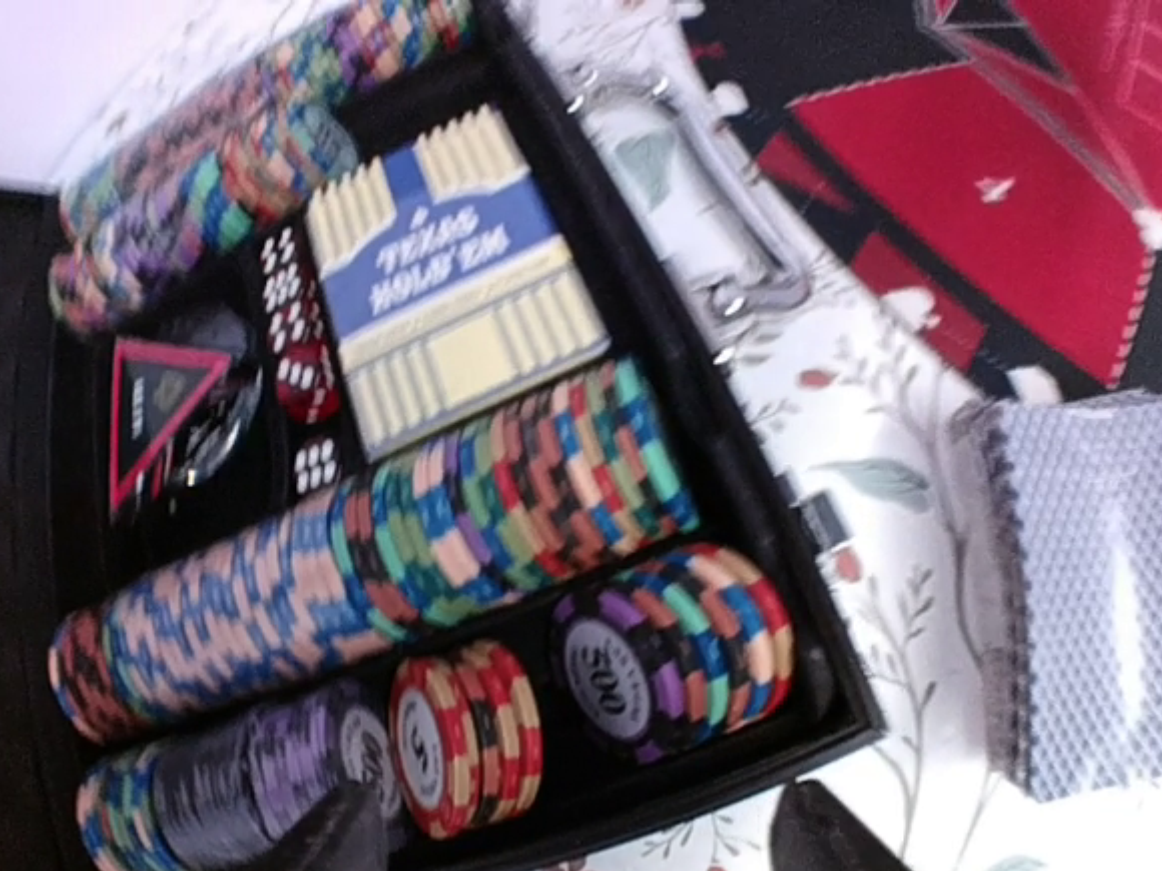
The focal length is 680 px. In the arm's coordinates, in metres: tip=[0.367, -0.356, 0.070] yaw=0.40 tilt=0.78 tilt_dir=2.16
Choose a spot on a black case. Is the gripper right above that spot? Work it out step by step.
Black case: at (33, 551)
Where the gripper would land: (614, 784)
Offset right in the picture: about -0.177 m
Offset up in the picture: about 0.050 m
Picture right, in the arm's axes = (cos(yaw), sin(yaw)) = (cos(0.40), sin(0.40)) = (0.921, 0.389)
Picture up, in the arm's axes = (-sin(yaw), cos(yaw)) = (-0.389, 0.921)
Move = offset right * picture right + offset up * picture up = -0.177 * (0.921, 0.389) + 0.050 * (-0.389, 0.921) = (-0.182, -0.023) m
Goal = tip + move = (0.367, -0.356) + (-0.182, -0.023) = (0.185, -0.379) m
Distance to move = sqrt((-0.182)^2 + (-0.023)^2) = 0.183 m
Lined up (within 0.02 m)? 0.183 >= 0.02, so no
